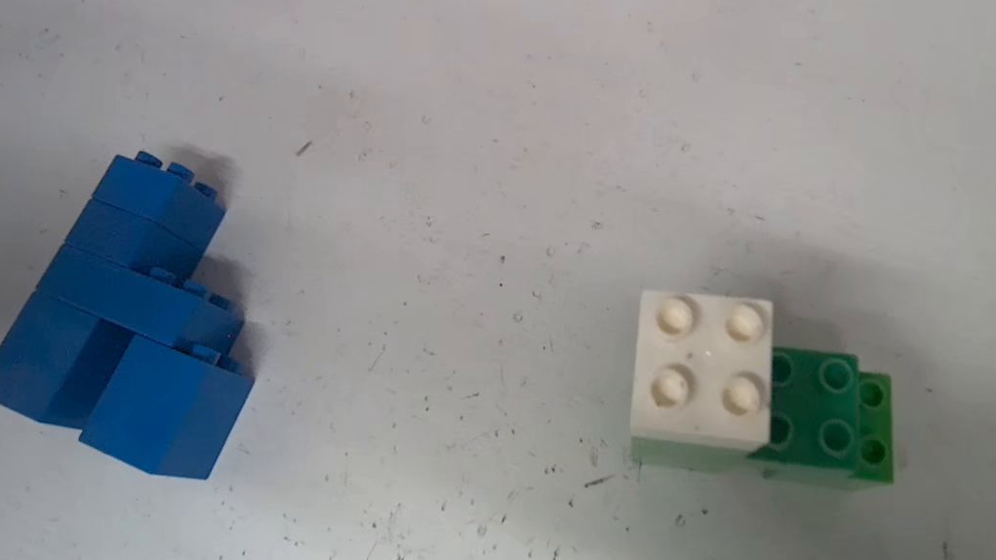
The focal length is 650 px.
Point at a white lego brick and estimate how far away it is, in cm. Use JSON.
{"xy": [704, 338], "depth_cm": 15.6}
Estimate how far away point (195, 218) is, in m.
0.272
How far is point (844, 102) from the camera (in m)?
0.281
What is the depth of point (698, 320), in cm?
15.7
